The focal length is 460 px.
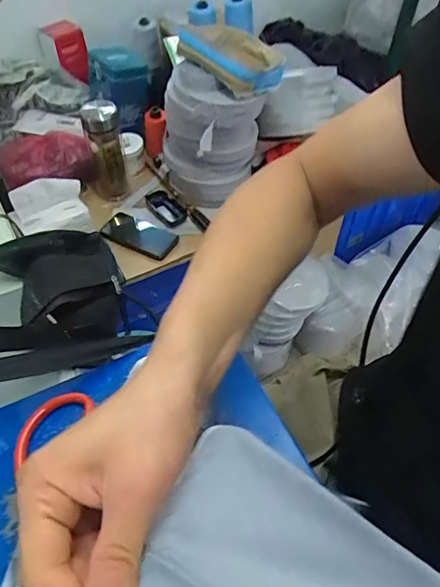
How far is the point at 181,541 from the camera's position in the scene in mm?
235

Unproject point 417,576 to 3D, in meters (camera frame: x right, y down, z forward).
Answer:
(0.117, 0.167, 0.272)

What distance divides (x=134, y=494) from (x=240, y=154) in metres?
0.901

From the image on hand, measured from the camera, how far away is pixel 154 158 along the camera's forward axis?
1.176m

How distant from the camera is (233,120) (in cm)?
92.6

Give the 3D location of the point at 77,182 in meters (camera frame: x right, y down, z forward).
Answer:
(-0.301, -0.235, 0.971)

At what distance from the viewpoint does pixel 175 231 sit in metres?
1.007

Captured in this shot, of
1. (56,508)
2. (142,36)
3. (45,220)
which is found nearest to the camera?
(56,508)

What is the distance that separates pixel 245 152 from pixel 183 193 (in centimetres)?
17.0

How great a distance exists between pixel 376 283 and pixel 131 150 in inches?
29.59

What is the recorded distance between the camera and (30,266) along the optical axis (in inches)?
21.24

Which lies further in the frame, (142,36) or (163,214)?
(142,36)

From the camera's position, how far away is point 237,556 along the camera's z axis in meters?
0.238

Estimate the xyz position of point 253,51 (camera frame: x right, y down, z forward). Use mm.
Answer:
(85, -618, 1177)

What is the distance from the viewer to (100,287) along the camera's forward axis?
512mm

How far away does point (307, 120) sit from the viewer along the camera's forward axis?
113.8 cm

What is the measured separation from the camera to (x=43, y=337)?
0.460m

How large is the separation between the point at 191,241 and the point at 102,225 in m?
0.201

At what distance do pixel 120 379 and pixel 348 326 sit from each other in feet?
3.072

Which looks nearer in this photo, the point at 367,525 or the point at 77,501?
the point at 77,501

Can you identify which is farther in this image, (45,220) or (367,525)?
(45,220)

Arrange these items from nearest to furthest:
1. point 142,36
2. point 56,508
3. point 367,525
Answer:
point 56,508, point 367,525, point 142,36

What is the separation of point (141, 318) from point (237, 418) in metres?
0.200
